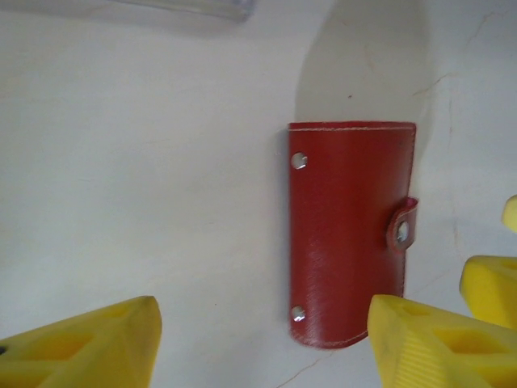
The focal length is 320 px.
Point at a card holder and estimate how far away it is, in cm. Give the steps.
Location: (351, 234)
Opposite edges: (352, 121), (353, 343)
Size in the image = sqrt((353 - 352)^2 + (343 - 121)^2) = 222 px
Physical size ≈ 10.4 cm
Distance from the camera = focal length * physical size / size in the image = 320 * 10.4 / 222 = 15.0 cm
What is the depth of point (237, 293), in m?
0.149
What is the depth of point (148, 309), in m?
0.085
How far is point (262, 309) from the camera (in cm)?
15.7
